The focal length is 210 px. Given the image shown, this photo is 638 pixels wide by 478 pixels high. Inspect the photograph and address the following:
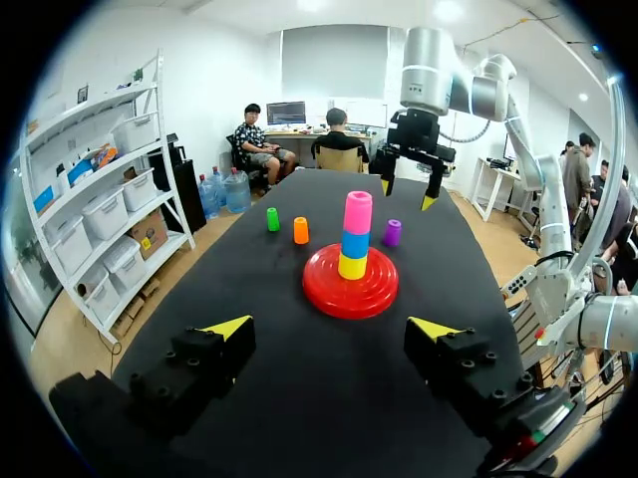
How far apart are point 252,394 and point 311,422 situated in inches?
3.23

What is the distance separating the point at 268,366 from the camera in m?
0.240

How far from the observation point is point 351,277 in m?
0.349

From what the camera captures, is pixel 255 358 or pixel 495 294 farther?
pixel 495 294

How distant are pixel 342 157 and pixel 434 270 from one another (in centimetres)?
166.3

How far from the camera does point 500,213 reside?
91.70 inches

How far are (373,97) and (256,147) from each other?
1859 mm

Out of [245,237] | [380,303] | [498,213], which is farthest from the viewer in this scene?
[498,213]

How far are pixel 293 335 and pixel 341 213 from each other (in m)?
0.389

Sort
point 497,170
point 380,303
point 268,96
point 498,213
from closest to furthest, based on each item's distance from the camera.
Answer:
point 380,303 → point 497,170 → point 498,213 → point 268,96

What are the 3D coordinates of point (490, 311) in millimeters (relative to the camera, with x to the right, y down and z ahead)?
(314, 131, 302)

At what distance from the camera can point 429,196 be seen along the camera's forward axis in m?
0.362

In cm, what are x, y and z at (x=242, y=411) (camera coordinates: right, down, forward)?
(-10.6, 20.8, 18.1)

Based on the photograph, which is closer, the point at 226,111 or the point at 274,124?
the point at 226,111

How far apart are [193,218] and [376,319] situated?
1.987 m

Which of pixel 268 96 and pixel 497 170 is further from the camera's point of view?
pixel 268 96

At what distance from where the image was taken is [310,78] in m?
2.500

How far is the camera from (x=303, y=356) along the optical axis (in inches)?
10.20

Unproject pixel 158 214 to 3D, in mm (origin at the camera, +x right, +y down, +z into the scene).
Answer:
(-1338, -226, 1234)

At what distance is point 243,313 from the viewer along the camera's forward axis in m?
0.311

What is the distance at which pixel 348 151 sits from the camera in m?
1.799

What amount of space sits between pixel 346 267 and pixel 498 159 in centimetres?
297.0

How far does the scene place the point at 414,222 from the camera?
0.563 meters
